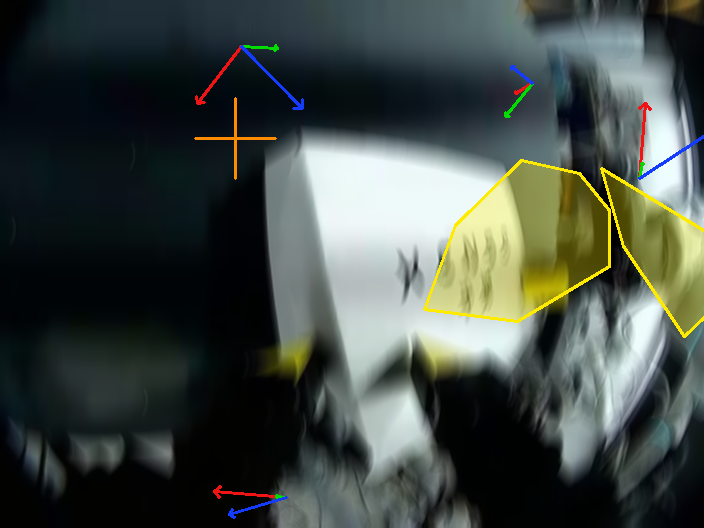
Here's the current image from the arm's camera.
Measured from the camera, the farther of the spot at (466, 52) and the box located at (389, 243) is the spot at (466, 52).
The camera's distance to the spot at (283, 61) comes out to 11.7 cm.
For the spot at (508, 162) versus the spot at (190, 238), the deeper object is the spot at (508, 162).
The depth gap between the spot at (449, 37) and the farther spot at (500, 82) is 6.4 cm.
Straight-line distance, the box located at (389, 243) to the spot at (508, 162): 28.1 cm.
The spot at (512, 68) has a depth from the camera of 26.8 cm.
